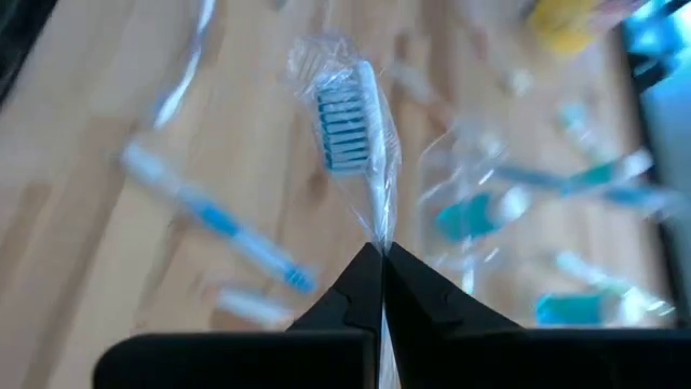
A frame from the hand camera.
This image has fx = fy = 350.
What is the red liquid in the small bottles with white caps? The liquid is teal, not red
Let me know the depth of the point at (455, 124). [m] 0.414 metres
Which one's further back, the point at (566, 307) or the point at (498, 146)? the point at (498, 146)
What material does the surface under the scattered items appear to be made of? Light-coloured wood
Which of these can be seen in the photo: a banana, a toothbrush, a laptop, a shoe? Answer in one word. Toothbrush
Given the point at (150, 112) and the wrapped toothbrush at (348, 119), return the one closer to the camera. the wrapped toothbrush at (348, 119)
